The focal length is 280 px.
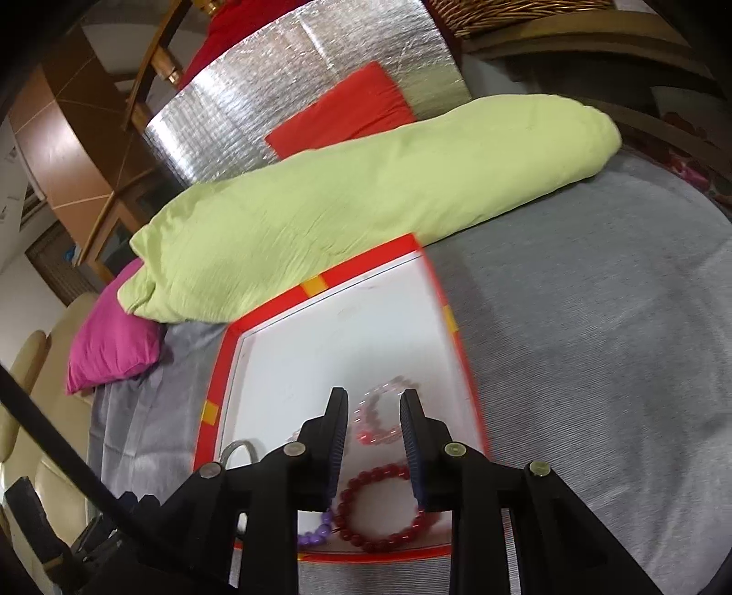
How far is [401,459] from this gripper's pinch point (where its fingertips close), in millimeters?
66

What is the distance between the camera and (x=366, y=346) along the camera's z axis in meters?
0.243

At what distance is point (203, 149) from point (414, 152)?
0.843 m

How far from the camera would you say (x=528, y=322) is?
0.617 ft

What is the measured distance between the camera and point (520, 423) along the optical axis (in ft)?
0.484

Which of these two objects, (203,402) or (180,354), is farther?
(180,354)

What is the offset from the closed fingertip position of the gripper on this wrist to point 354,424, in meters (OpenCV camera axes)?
(-0.013, 0.038, 0.069)

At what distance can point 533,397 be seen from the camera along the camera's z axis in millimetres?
153

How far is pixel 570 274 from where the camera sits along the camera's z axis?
0.192 m

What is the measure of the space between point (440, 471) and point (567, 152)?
13.14 inches

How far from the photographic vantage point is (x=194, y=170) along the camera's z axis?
74.0 cm

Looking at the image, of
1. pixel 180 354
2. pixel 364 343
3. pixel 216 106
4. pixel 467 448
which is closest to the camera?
pixel 467 448

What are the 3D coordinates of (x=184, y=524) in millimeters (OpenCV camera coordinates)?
(-46, 49, 44)

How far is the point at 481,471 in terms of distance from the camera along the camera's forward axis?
6.9 cm

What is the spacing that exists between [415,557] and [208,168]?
1.086m

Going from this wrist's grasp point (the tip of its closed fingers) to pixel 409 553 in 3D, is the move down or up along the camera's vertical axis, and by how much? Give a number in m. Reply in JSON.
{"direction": "down", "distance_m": 0.082}

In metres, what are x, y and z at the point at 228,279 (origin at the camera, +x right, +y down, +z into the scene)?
(-0.199, -0.061, 0.357)

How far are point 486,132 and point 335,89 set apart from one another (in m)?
0.619

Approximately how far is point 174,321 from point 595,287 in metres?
0.610

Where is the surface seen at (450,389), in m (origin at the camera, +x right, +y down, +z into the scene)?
(0.054, 0.045, 0.181)

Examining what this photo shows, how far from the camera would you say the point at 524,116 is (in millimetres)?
219

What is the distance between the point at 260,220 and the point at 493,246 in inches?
10.74

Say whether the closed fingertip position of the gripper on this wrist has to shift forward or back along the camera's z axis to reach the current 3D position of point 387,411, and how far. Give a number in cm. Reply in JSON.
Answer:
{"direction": "forward", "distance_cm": 6.4}

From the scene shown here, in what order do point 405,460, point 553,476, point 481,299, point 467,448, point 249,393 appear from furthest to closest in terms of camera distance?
1. point 249,393
2. point 481,299
3. point 405,460
4. point 467,448
5. point 553,476

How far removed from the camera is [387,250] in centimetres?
28.4

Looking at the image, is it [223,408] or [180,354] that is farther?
[180,354]

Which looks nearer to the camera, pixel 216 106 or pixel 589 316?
pixel 589 316
